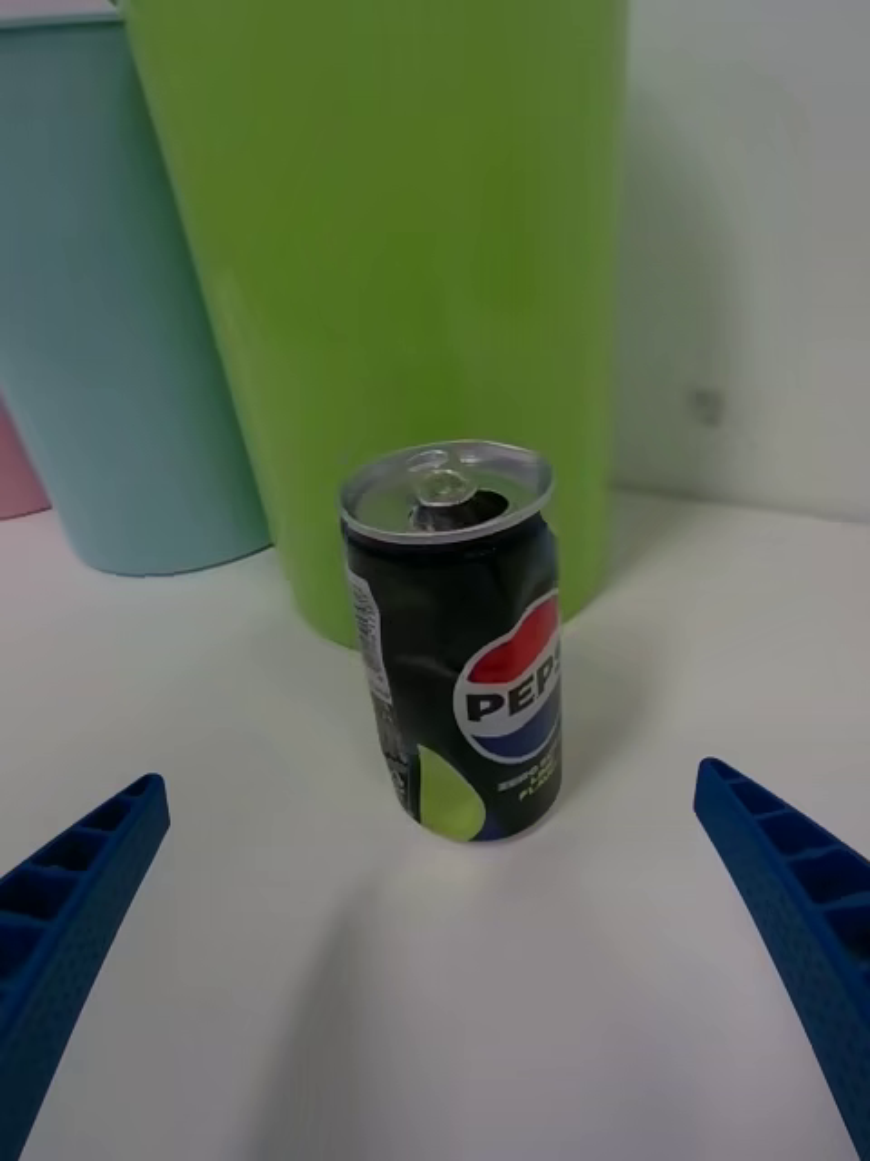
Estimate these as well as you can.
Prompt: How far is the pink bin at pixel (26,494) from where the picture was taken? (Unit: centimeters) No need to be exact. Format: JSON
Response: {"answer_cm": 44}

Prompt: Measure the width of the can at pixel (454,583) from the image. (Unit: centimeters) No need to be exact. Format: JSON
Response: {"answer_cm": 5}

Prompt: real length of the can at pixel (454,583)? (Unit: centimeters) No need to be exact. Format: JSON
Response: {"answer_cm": 11}

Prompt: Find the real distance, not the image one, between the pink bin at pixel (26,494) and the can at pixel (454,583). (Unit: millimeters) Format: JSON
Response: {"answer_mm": 386}

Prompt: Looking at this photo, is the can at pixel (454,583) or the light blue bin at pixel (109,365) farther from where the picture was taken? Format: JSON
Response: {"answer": "light blue bin"}

